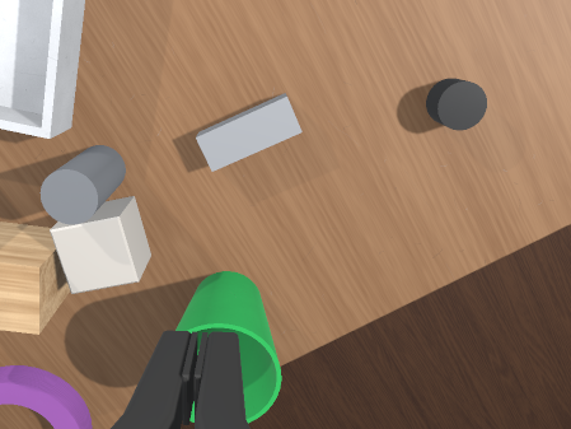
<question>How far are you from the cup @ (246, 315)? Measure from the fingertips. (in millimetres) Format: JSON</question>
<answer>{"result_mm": 236}</answer>
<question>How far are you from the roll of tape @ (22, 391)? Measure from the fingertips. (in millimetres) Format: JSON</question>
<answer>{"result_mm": 379}</answer>
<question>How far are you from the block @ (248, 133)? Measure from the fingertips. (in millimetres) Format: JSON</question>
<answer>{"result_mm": 263}</answer>
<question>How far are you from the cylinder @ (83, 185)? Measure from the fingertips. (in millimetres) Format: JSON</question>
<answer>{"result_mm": 234}</answer>
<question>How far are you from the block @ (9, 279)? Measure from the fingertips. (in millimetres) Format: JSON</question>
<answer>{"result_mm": 279}</answer>
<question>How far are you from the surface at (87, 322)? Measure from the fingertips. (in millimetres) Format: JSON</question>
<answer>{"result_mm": 351}</answer>
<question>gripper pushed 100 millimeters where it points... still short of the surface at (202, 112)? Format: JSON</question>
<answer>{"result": true}</answer>
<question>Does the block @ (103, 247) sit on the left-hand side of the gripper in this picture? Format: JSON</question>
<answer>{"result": true}</answer>
